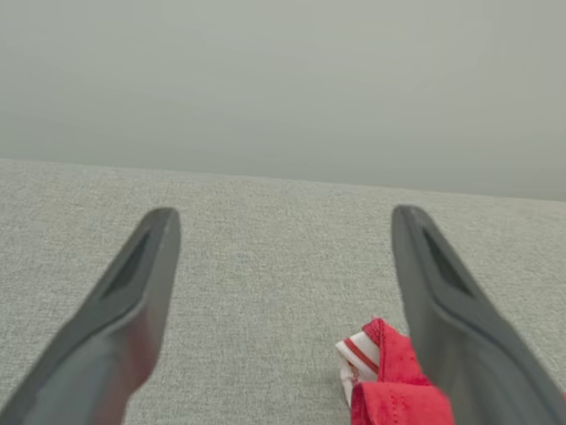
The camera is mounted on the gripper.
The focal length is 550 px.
Q: Please determine whether pixel (x=458, y=176) is closer to the camera than pixel (x=556, y=211). Answer in JSON.
A: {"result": false}
Q: Please determine whether pixel (x=3, y=118) is closer to the camera than pixel (x=378, y=284). Answer in JSON.
A: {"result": false}
Q: Please determine whether pixel (x=164, y=97) is closer to the camera than pixel (x=534, y=309). Answer in JSON.
A: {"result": false}
Q: Length of the straight line joining pixel (x=3, y=118) and pixel (x=164, y=97) in centimeters? Answer in JSON.
A: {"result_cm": 21.4}
